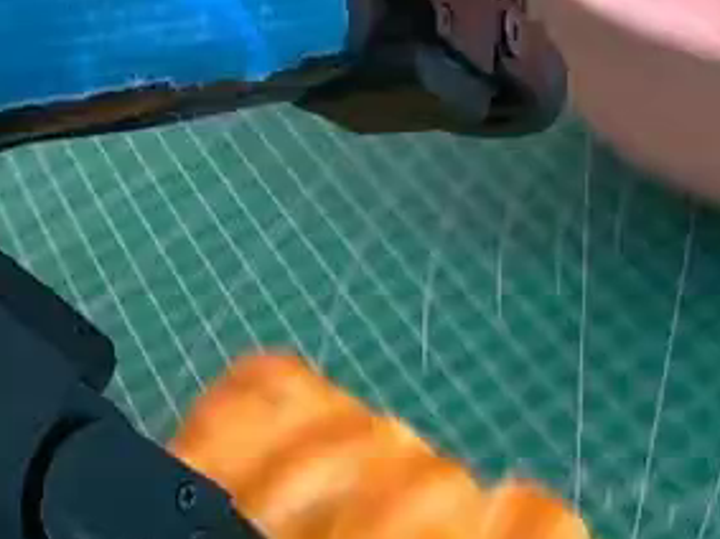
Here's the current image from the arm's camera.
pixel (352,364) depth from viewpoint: 11.0 inches
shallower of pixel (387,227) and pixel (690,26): pixel (690,26)
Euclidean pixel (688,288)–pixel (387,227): 3.5 inches
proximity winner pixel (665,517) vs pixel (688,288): pixel (665,517)
